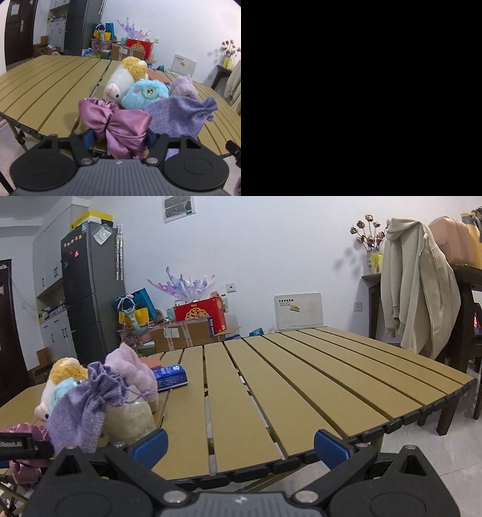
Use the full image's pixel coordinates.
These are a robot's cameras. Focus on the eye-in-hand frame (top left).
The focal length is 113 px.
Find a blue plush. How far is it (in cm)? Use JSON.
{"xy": [146, 93], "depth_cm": 18.3}
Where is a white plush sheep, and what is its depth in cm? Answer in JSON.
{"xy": [123, 80], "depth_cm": 20.9}
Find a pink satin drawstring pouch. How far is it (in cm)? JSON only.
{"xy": [120, 125], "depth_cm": 12.1}
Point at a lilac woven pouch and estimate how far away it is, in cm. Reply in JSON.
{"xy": [177, 114], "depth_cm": 16.2}
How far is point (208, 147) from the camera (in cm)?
16.6
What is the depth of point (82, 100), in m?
0.15
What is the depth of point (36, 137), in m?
0.14
